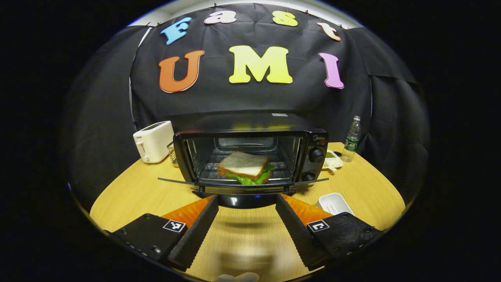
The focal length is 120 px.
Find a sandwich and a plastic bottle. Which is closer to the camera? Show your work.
Sandwich: at (245, 167), depth ≈ 27.6 cm
Plastic bottle: at (354, 132), depth ≈ 34.8 cm
Comparison: 27.6 < 34.8
Answer: sandwich
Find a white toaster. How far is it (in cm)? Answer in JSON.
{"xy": [154, 136], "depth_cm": 39.4}
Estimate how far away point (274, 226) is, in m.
0.21
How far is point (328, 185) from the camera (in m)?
0.30
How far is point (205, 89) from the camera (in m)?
0.55
